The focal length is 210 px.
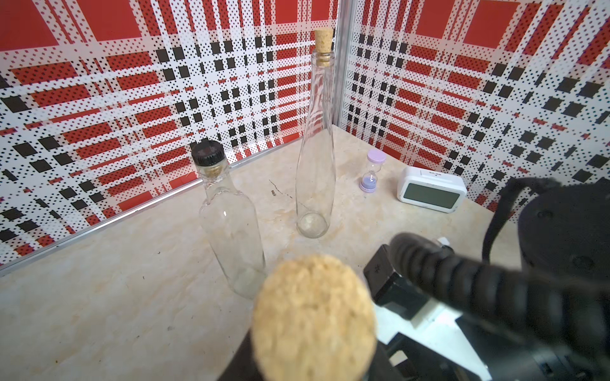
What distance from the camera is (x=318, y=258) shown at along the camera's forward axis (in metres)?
0.073

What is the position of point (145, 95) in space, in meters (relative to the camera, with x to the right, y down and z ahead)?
(-0.336, -0.179, 0.441)

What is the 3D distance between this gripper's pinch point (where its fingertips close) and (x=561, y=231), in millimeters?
135

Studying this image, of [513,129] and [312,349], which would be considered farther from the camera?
[513,129]

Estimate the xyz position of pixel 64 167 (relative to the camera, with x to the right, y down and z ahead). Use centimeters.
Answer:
(-47.1, -3.8, 41.3)

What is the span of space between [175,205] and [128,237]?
103 millimetres

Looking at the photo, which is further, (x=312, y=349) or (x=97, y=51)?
(x=97, y=51)

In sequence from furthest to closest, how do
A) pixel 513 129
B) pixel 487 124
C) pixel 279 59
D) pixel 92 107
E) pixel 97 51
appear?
1. pixel 279 59
2. pixel 487 124
3. pixel 513 129
4. pixel 92 107
5. pixel 97 51

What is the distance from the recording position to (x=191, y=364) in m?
0.304

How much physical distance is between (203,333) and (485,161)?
0.699 m

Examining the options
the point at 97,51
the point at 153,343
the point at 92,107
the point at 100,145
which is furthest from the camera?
the point at 100,145

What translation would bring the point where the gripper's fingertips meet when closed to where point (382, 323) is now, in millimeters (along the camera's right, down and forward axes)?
(44, 25, 32)

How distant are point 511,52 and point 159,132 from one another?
76.6 centimetres

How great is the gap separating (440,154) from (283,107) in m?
0.491

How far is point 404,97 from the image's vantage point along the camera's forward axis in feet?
2.050

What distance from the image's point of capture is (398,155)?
0.719 m

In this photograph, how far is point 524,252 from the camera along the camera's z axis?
0.129 meters

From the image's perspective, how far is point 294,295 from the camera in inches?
2.54

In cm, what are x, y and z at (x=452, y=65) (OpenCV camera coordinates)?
(34.3, -27.2, 50.8)

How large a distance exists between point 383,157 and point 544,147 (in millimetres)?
322

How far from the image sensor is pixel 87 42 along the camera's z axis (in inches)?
13.81

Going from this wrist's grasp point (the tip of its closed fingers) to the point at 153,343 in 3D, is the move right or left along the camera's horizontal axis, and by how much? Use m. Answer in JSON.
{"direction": "left", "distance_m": 0.231}

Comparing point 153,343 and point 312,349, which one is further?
point 153,343

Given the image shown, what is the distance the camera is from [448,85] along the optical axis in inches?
20.92

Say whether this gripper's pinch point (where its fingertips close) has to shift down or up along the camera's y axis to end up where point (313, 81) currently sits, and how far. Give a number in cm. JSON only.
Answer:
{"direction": "up", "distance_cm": 18.2}

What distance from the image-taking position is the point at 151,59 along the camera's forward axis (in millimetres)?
417

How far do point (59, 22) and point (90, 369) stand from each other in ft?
1.560
